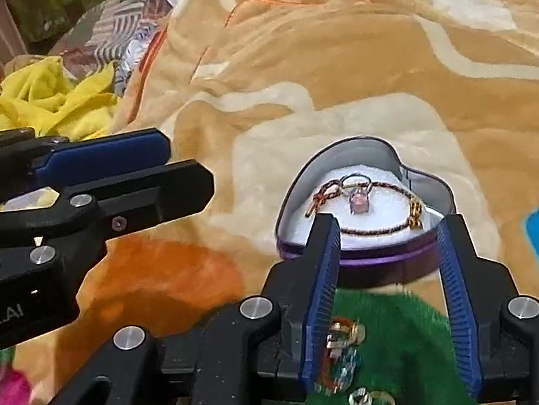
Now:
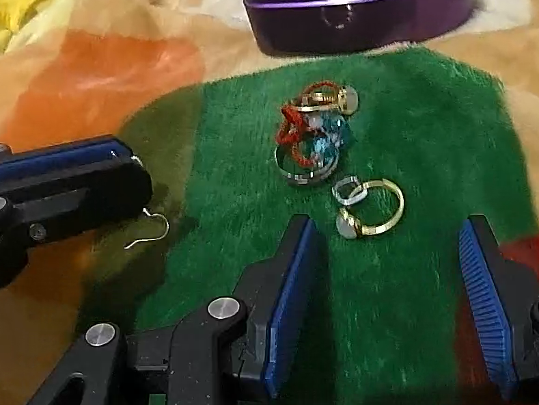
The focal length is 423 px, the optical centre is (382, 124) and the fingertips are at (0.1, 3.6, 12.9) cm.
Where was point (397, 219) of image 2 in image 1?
out of view
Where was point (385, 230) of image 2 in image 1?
out of view
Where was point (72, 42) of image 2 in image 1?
[124, 243]
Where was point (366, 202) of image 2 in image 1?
out of view
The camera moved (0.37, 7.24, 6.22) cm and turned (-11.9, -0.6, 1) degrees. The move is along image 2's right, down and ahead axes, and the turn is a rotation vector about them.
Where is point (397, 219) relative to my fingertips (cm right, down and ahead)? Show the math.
In image 1: out of view, so can't triangulate
Depth: about 12.0 cm
Right of the camera = (x - centre x) * depth / focal length = (397 - 382) * 12.0 / 423 = 0.4 cm
Down from the camera = (y - centre y) * depth / focal length = (219 - 124) * 12.0 / 423 = 2.7 cm
Offset = (right, down, depth) - fingertips = (0.4, 2.7, 12.0) - (0.1, 3.6, 12.9) = (0.3, -0.9, -0.9) cm
Between the fingers? maybe
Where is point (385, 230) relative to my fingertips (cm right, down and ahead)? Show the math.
In image 1: out of view, so can't triangulate
Depth: about 11.9 cm
Right of the camera = (x - centre x) * depth / focal length = (385 - 382) * 11.9 / 423 = 0.1 cm
Down from the camera = (y - centre y) * depth / focal length = (230 - 124) * 11.9 / 423 = 3.0 cm
Offset = (right, down, depth) - fingertips = (0.1, 3.0, 11.9) - (0.1, 3.6, 12.9) = (0.0, -0.6, -1.0) cm
Between the fingers? yes
